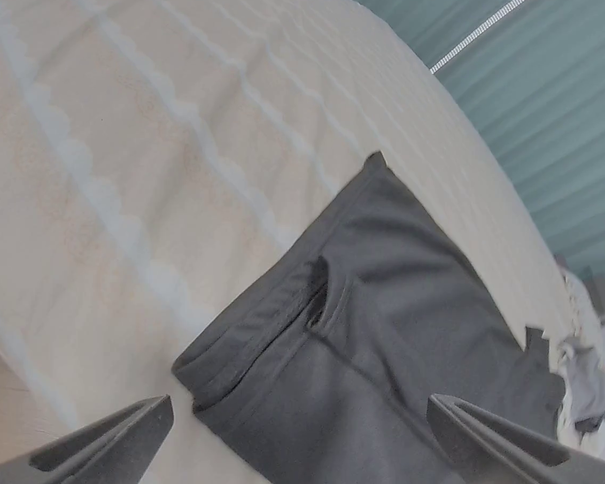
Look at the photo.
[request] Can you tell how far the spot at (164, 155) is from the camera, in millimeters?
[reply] The spot at (164, 155) sits about 146 mm away.
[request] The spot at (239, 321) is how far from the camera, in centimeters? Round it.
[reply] About 13 cm.
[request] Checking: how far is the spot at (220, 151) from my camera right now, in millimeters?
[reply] 174 mm from the camera.
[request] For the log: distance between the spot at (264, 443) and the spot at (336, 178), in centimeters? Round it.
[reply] They're about 20 cm apart.
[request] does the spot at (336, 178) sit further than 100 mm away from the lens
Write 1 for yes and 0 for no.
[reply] 1
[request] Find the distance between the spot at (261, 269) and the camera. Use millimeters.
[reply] Estimated at 155 mm.
